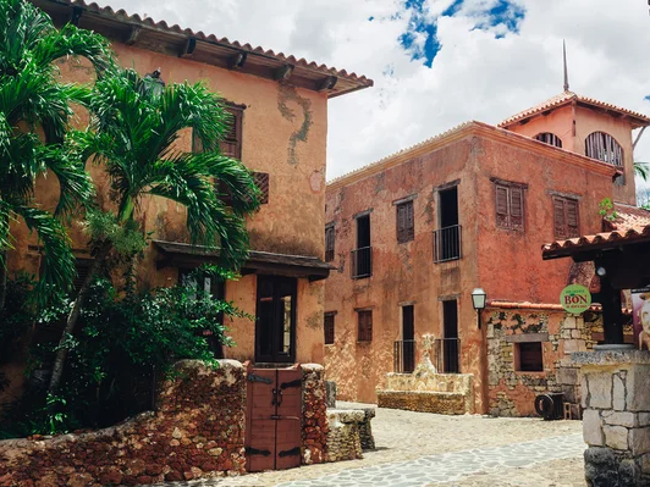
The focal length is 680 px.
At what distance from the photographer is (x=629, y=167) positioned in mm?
26788

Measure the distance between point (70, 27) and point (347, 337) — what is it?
15.9 m

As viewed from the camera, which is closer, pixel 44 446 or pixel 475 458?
pixel 44 446

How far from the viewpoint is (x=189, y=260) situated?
11783mm

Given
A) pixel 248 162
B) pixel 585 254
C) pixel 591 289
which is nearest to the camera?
pixel 585 254

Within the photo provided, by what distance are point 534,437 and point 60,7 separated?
11.6 meters

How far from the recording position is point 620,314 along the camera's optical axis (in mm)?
8505

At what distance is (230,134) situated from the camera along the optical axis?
13.1 metres

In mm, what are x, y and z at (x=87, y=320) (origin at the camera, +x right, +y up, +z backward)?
(-3580, -1160, -10206)

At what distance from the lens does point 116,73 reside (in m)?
10.3

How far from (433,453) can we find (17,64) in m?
8.97

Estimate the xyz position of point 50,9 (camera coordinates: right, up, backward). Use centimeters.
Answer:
(-457, 391, -1130)

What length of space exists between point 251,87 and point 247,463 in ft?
23.4

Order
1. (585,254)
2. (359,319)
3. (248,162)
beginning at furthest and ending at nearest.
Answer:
(359,319) → (248,162) → (585,254)

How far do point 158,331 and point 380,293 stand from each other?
13.4 metres

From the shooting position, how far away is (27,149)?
28.4ft

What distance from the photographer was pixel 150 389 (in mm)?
10535

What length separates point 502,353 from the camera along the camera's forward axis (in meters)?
18.0

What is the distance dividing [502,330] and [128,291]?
35.7ft

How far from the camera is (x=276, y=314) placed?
42.7 feet

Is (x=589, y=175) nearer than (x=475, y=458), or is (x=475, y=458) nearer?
(x=475, y=458)

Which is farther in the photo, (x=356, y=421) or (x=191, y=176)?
(x=356, y=421)

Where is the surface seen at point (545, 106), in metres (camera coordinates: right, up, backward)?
(8.46, 5.25, -25.86)
